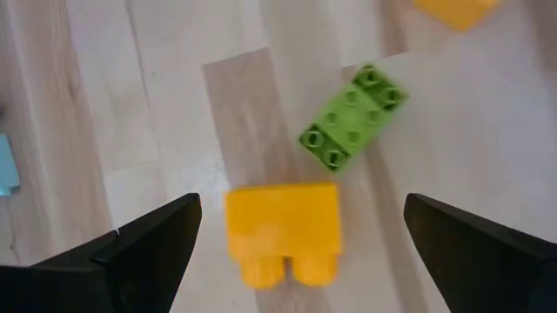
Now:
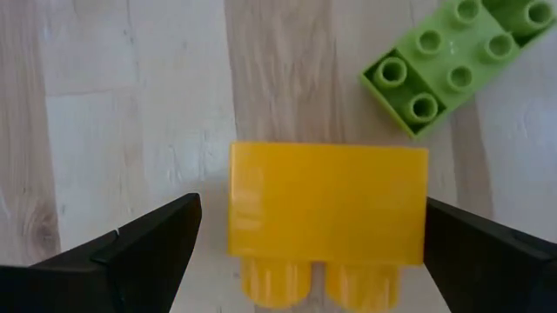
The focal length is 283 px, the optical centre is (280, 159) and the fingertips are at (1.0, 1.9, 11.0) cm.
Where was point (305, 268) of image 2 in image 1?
[278, 261]
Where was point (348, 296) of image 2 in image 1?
[306, 276]
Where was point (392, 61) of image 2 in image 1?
[312, 132]
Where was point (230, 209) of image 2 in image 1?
[227, 234]
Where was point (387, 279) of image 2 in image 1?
[327, 261]
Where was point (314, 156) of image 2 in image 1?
[272, 196]
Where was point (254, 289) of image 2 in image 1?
[249, 278]
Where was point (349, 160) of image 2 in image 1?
[293, 196]
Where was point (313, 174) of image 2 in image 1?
[274, 206]
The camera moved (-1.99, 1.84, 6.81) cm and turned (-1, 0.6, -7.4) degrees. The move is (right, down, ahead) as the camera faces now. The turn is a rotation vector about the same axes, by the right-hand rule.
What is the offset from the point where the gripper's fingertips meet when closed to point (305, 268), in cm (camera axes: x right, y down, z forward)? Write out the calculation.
Match in image 1: (278, 261)
Lens distortion: small
Without the rotation = (278, 261) rotated by (1, -0.6, 7.4) degrees = (262, 254)
Shift in x = 262 - 305 = -43 px
Pixels from centre = 262 - 280 = -18 px
Depth = (focal length × move right - pixels from centre × move ahead) / shift = (283 × (-1.99) - (-18) × 6.81) / (-43) = (-563.17 - (-122.58)) / (-43) = -440.59 / (-43) = 10.2 cm
Right of the camera = (x - centre x) × depth / focal length = (305 - 280) × 10.2 / 283 = 0.9 cm
Down from the camera = (y - centre y) × depth / focal length = (268 - 159) × 10.2 / 283 = 3.9 cm
From the fingertips = (right, down, depth) - fingertips = (0.9, 3.9, 10.2) - (1.0, 1.9, 11.0) = (-0.1, 2.0, -0.8) cm
If I closed now, would that point be between the fingertips? maybe
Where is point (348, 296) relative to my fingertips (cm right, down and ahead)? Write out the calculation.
Match in image 1: (306, 276)
Lens distortion: small
Without the rotation = (306, 276) rotated by (1, -0.6, 7.4) degrees = (288, 272)
Shift in x = 288 - 348 = -60 px
Pixels from centre = 288 - 280 = 8 px
Depth = (focal length × move right - pixels from centre × move ahead) / shift = (283 × (-1.99) - 8 × 6.81) / (-60) = (-563.17 - 54.48) / (-60) = -617.65 / (-60) = 10.3 cm
Right of the camera = (x - centre x) × depth / focal length = (348 - 280) × 10.3 / 283 = 2.5 cm
Down from the camera = (y - centre y) × depth / focal length = (296 - 159) × 10.3 / 283 = 5.0 cm
From the fingertips = (right, down, depth) - fingertips = (2.5, 5.0, 10.3) - (1.0, 1.9, 11.0) = (1.5, 3.1, -0.7) cm
If I closed now, would that point be between the fingertips? no
